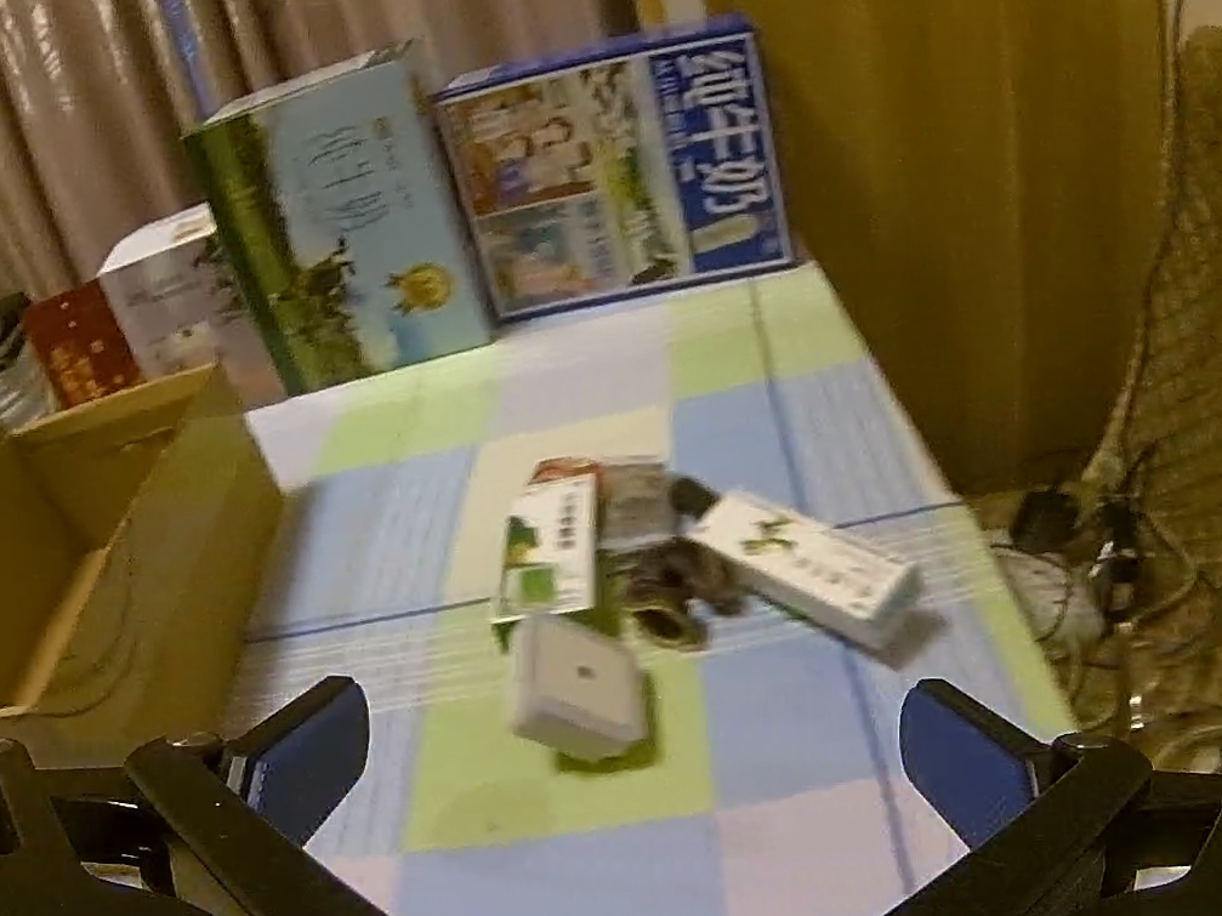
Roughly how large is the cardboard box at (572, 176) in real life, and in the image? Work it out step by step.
Real size ≈ 27.4 cm
Endpoints: (463, 198), (771, 138)
Apparent size = √((771 − 463)² + (198 − 138)²) = 314 px
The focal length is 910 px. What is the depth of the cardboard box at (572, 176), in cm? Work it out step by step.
Depth = focal length × real size ÷ apparent size = 910 × 27.4 ÷ 314 = 79.4 cm
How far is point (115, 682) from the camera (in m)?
0.393
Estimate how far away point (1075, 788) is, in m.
0.077
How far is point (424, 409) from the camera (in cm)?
74.5
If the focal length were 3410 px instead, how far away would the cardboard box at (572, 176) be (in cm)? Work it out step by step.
Depth = focal length × real size ÷ apparent size = 3410 × 27.4 ÷ 314 = 297.6 cm
